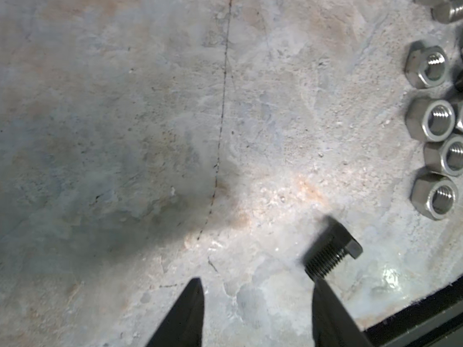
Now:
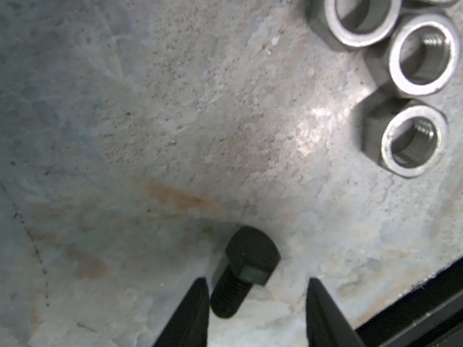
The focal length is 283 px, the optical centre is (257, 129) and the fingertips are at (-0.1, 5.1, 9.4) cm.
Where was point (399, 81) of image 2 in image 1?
[443, 164]
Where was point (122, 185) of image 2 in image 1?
[283, 170]
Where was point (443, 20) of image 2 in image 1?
out of view
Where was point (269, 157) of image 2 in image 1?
[364, 184]
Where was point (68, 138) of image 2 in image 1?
[269, 131]
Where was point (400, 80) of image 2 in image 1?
[444, 164]
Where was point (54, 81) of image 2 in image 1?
[279, 97]
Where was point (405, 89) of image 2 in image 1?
[445, 170]
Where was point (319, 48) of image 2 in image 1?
[405, 133]
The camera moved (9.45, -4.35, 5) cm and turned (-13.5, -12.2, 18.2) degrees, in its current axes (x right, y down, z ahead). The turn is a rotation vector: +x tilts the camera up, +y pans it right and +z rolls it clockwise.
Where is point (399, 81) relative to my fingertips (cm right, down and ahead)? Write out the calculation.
In image 1: (443, 164)
Lens distortion: small
With the camera's turn undone = (443, 164) rotated by (13.5, 12.2, -18.2) degrees = (542, 14)
Disparity in x = 542 - 399 = 143 px
Pixels from centre = 542 - 257 = 285 px
Depth = (focal length * move right - pixels from centre * move ahead) / disparity = (283 * 9.45 - 285 * 5) / 143 = (2674.35 - 1425) / 143 = 1249.35 / 143 = 8.7 cm
Right of the camera = (x - centre x) * depth / focal length = (399 - 257) * 8.7 / 283 = 4.4 cm
Down from the camera = (y - centre y) * depth / focal length = (81 - 129) * 8.7 / 283 = -1.5 cm
From the fingertips = (right, down, depth) - fingertips = (4.4, -1.5, 8.7) - (-0.1, 5.1, 9.4) = (4.5, -6.6, -0.7) cm
Between the fingers? no
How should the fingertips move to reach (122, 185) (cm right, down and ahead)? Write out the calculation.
In image 1: (283, 170)
Lens distortion: small
With the camera's turn undone = (283, 170) rotated by (13.5, 12.2, -18.2) degrees = (346, 84)
Disparity in x = 346 - 122 = 224 px
Pixels from centre = 346 - 257 = 89 px
Depth = (focal length * move right - pixels from centre * move ahead) / disparity = (283 * 9.45 - 89 * 5) / 224 = (2674.35 - 445) / 224 = 2229.35 / 224 = 10.0 cm
Right of the camera ≈ -4.7 cm
Down from the camera ≈ 1.8 cm
From the fingertips = (right, down, depth) - fingertips = (-4.7, 1.8, 10.0) - (-0.1, 5.1, 9.4) = (-4.6, -3.3, 0.6) cm
Between the fingers? no
